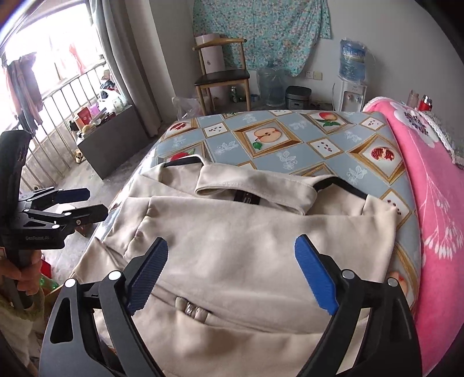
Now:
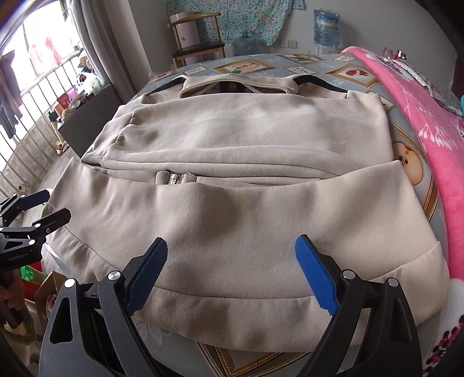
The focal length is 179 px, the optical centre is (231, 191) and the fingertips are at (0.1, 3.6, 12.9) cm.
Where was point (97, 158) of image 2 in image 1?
[119, 249]
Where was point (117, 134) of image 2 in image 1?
[135, 226]
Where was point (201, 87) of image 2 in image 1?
[217, 188]
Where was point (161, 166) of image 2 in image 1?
[179, 293]
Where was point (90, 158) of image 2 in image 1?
[112, 245]
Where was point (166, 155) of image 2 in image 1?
[183, 284]
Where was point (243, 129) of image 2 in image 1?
[251, 262]
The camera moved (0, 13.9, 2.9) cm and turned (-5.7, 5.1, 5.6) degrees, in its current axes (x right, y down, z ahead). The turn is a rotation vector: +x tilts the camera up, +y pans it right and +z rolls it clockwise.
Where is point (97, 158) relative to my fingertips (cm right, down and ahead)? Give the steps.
Same point in image 1: (119, 249)
Lens distortion: too large to triangulate
Depth by eye ≈ 20.7 cm
Right of the camera ≈ -19.8 cm
Down from the camera ≈ -4.9 cm
Offset = (right, down, depth) - fingertips = (-19.8, -4.9, 20.7) - (0.1, 3.6, 12.9) = (-19.9, -8.5, 7.8) cm
Between the fingers? no
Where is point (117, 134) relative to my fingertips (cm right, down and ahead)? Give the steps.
Same point in image 1: (135, 226)
Lens distortion: too large to triangulate
Depth by eye ≈ 23.1 cm
Right of the camera ≈ -18.0 cm
Down from the camera ≈ -9.1 cm
Offset = (right, down, depth) - fingertips = (-18.0, -9.1, 23.1) - (0.1, 3.6, 12.9) = (-18.1, -12.7, 10.2) cm
Between the fingers? no
